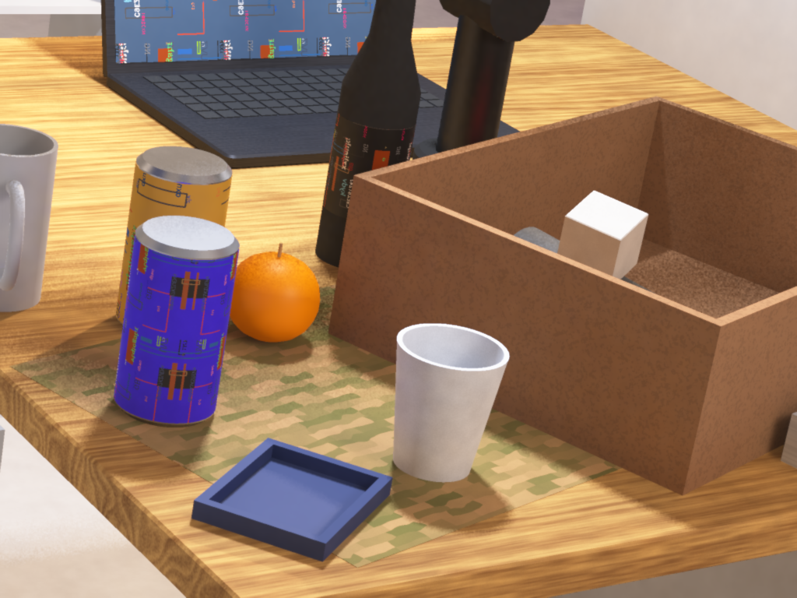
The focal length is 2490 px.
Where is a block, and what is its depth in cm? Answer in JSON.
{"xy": [603, 234], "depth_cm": 173.1}
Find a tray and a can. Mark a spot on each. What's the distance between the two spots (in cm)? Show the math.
Tray: pixel (293, 499), depth ≈ 150.9 cm
Can: pixel (176, 321), depth ≈ 155.0 cm
Difference across the image ≈ 13.1 cm
Depth difference = 155.0 - 150.9 = 4.1 cm
Distance = √(difference across the image² + depth difference²) = √(13.1² + 4.1²) = 13.7 cm
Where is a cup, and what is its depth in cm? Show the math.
Pixel: (444, 398)
Edges: (448, 481), (453, 325)
Size in pixels = √((453 - 448)² + (481 - 325)²) = 156 px
Real size ≈ 10.1 cm
Distance = focal length · real size / size in pixels = 2490 · 10.1 / 156 = 161.2 cm
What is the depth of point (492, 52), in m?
2.034
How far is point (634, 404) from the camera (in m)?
1.621
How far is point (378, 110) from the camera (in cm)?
184.6
